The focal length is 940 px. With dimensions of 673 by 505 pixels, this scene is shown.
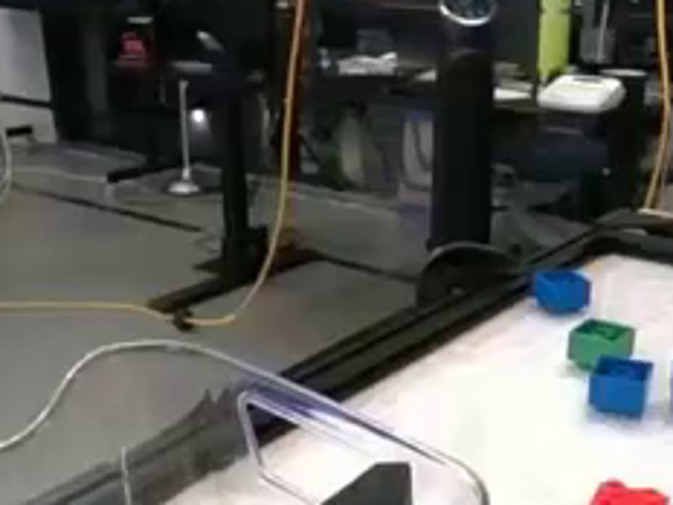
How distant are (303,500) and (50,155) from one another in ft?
16.466

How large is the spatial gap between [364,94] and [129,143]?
111.26 inches

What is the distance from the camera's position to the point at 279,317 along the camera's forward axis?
3.040 m

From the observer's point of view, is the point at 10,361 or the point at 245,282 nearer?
the point at 10,361

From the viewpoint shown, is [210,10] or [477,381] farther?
[210,10]

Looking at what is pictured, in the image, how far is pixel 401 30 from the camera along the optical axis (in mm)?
2606

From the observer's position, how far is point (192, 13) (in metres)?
2.530

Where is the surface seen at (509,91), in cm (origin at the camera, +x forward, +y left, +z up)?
(221.8, -40.9, 37.4)

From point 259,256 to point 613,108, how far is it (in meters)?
1.634

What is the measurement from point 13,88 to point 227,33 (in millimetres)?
3047

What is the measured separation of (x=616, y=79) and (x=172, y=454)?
1924 mm

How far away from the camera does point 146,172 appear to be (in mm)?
4739

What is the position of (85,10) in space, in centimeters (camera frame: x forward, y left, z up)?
(485.8, 119.1, 115.4)

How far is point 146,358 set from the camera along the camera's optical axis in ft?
9.023

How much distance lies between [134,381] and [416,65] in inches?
44.67

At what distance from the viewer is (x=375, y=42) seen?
2.693 metres

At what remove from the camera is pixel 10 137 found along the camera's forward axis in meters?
5.305

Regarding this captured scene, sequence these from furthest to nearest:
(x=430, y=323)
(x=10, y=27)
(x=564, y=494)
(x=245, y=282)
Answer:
(x=10, y=27) > (x=245, y=282) > (x=430, y=323) > (x=564, y=494)

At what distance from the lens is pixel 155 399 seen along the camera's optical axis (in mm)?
2507

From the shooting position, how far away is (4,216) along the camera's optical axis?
4185 mm

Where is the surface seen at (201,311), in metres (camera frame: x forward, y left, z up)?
(3.088, 0.423, -0.197)

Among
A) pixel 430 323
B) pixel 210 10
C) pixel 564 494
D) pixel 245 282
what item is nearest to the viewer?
pixel 564 494

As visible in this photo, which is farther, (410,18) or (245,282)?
(245,282)
